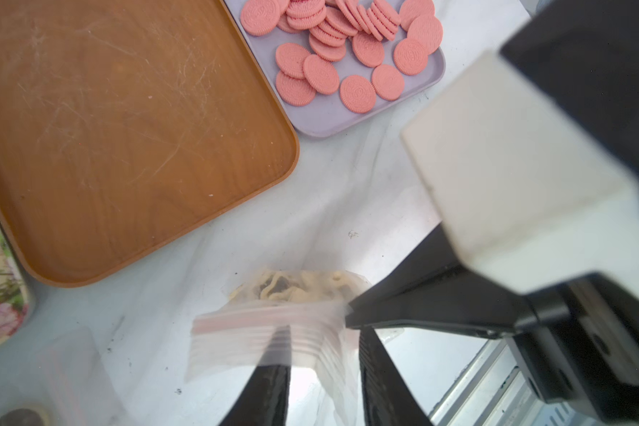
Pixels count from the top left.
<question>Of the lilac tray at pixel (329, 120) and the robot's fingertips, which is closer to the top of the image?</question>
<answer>The lilac tray at pixel (329, 120) is nearer the top of the image than the robot's fingertips.</answer>
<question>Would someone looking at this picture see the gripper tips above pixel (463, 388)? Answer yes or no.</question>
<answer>Yes.</answer>
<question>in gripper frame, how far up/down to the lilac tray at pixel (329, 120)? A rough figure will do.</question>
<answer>Move 2in up.</answer>
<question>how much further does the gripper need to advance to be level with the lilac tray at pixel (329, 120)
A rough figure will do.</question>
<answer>The lilac tray at pixel (329, 120) is 8in ahead.</answer>
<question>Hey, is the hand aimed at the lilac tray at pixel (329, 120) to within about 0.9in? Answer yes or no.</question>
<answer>no</answer>
